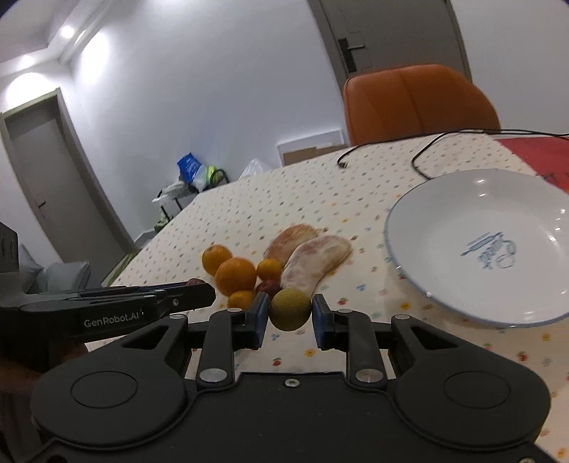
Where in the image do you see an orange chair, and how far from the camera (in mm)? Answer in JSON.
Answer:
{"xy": [420, 103], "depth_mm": 605}

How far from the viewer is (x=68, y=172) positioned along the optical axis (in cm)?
189.9

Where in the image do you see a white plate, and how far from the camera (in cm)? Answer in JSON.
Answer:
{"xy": [420, 228], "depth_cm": 23.2}

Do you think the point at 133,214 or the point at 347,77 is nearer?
the point at 347,77

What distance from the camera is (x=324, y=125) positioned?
1.644m

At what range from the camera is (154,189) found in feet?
7.332

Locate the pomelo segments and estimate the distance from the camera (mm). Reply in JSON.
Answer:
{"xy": [315, 262], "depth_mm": 254}

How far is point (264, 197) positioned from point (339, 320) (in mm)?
395

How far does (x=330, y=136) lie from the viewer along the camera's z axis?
5.412 feet

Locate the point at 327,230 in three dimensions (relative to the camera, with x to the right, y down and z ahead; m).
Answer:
(0.042, -0.006, 0.316)

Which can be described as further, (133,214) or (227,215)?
(133,214)

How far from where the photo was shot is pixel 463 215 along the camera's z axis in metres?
0.236

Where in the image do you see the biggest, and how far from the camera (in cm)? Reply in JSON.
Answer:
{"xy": [235, 276], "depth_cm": 24.8}

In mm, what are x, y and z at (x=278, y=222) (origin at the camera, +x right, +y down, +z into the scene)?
(-19, -18, 378)

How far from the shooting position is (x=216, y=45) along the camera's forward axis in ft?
4.668

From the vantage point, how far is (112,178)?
7.450 feet

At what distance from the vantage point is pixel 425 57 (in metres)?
1.205

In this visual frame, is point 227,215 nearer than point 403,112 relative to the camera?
Yes

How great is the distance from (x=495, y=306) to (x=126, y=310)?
9.40 inches

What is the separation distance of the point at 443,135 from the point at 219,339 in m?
0.552

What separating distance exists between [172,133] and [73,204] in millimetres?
1289
